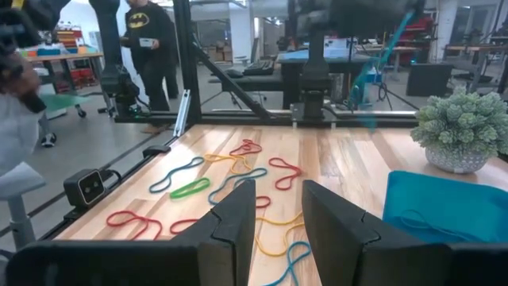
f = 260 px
How big a vertical shift, in the tool frame, aims the gripper at the teal bin located at (x=447, y=210) in inches?
Answer: Down 5.9 inches
How far past the fingertips, in the pointing direction, is the spiky green plant in inches?
Answer: 11.7 inches
What distance along the pointing axis separates the jaws from the teal bin located at (x=447, y=210) in inches?
Answer: 7.8 inches
Does the spiky green plant appear on the left or right relative to the tool tip?
Answer: Right
Which way should the end effector shift to line up with the teal bin located at (x=447, y=210), left or right?
Answer: Right
